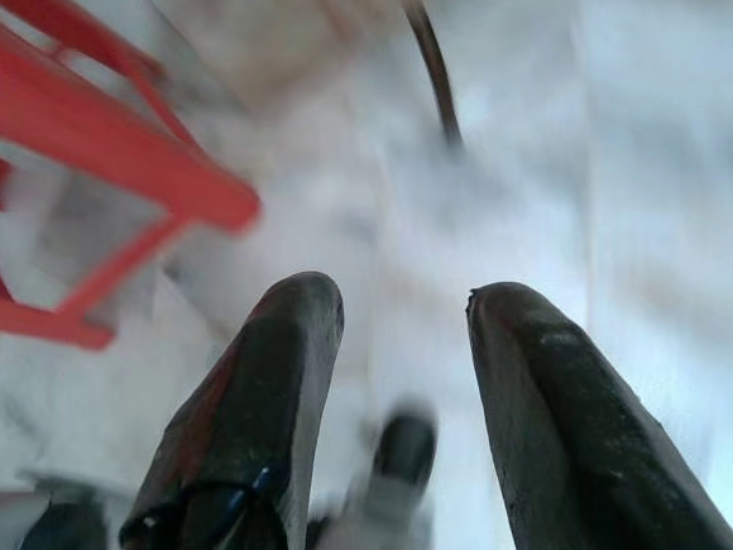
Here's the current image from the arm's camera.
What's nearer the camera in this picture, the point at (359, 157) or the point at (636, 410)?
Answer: point at (636, 410)
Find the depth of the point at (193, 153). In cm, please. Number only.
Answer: 63.1
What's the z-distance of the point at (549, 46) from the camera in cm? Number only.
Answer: 68.8
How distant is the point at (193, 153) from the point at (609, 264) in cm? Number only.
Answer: 53.0
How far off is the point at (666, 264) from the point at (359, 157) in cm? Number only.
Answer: 41.6
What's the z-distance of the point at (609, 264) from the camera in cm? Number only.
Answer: 63.3
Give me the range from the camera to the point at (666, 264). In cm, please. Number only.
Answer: 62.1
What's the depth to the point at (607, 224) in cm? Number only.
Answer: 63.9
